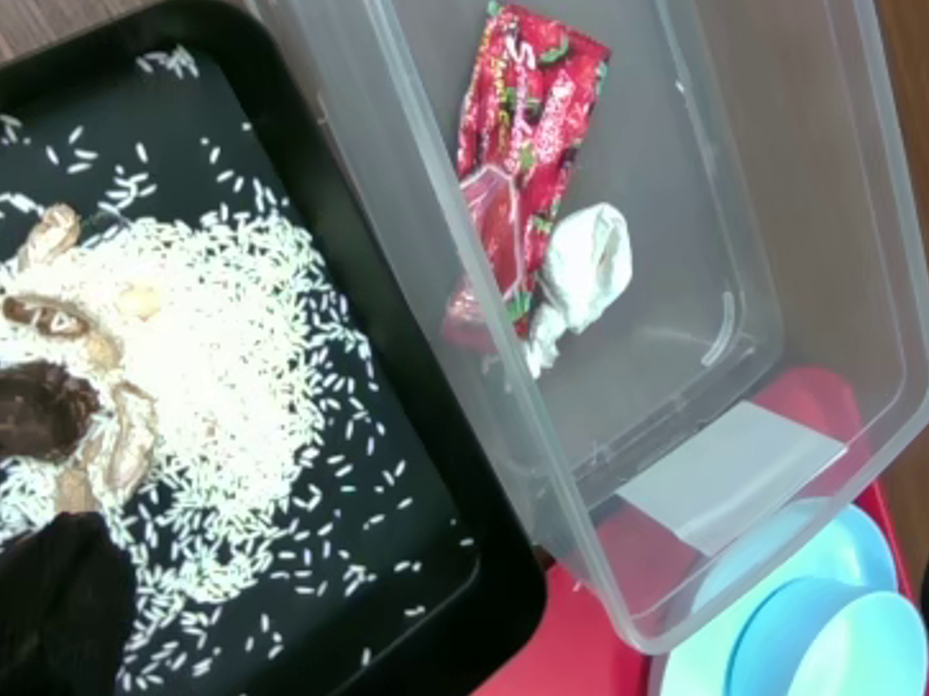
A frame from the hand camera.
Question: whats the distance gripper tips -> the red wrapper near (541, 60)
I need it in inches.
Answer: 10.4 in

